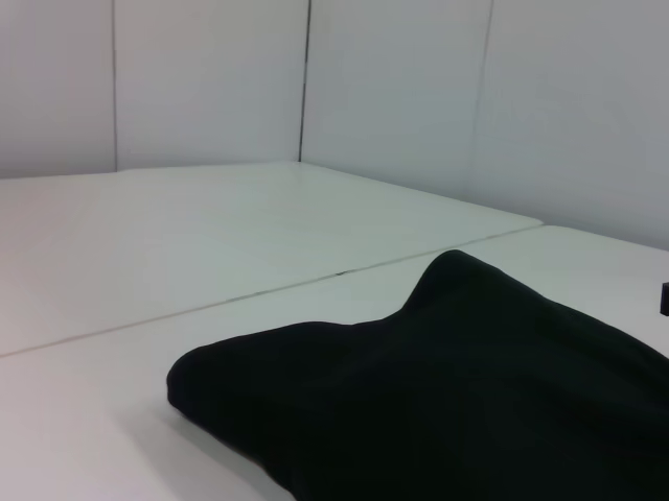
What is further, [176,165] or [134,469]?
[176,165]

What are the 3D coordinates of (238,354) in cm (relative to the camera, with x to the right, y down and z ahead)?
(-5.2, 6.0, 37.8)

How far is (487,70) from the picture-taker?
102.4cm

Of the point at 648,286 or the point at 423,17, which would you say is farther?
the point at 423,17

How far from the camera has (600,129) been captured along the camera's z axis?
0.93 metres

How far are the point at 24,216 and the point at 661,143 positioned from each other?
0.83m

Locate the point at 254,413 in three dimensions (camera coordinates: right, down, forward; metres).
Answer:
(-0.038, 0.085, 0.338)

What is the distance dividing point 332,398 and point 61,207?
23.26 inches

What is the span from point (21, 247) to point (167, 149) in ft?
1.68

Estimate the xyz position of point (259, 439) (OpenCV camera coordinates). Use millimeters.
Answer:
(-35, 97, 334)

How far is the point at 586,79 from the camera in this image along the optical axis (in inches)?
36.61

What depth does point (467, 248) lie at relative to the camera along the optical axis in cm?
79.1

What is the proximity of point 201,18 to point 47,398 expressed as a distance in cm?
86.4

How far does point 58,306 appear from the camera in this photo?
510 millimetres

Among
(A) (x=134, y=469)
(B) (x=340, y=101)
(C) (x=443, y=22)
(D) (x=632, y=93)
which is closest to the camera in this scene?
(A) (x=134, y=469)

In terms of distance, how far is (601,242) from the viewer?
88.5 centimetres

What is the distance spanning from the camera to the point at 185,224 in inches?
30.62

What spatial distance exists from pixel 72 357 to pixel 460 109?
31.89 inches

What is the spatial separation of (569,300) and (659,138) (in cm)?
38.1

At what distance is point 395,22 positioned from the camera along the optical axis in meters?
1.12

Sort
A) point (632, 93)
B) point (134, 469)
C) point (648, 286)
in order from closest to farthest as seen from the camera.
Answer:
1. point (134, 469)
2. point (648, 286)
3. point (632, 93)

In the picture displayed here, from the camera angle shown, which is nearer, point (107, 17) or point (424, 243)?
point (424, 243)

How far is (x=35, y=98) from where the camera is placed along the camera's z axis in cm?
95.7
